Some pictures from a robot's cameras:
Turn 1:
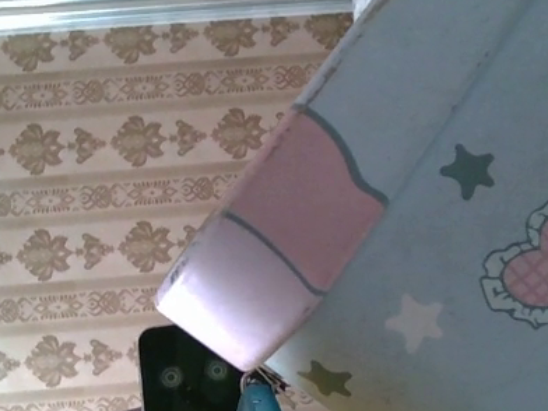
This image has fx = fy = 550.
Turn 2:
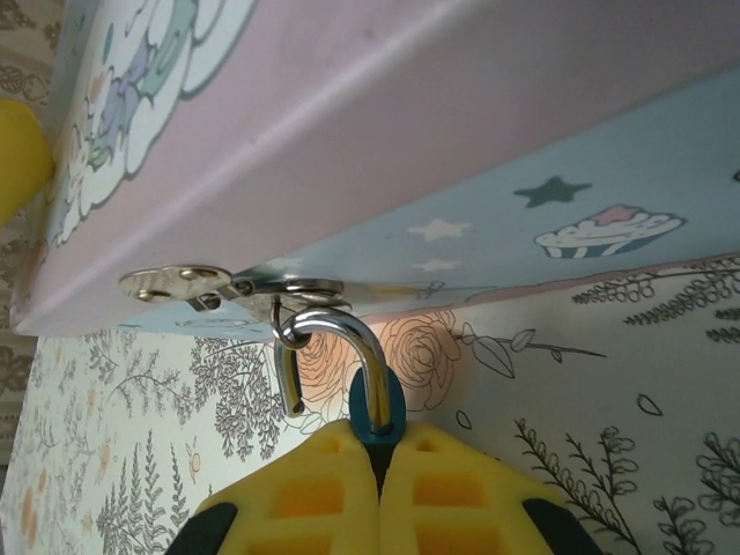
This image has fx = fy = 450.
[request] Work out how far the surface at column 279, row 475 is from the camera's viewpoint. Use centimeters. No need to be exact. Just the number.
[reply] 7
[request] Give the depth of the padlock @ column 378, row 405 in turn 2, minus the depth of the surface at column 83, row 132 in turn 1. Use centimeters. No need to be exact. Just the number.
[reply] -66
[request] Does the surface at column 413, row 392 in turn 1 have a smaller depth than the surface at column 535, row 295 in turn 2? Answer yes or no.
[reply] yes
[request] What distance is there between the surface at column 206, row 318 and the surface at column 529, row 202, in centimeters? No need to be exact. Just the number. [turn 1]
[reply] 4
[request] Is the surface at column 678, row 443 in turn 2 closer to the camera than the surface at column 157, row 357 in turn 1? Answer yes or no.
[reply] yes
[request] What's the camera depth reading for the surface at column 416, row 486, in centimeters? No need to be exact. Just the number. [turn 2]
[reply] 7
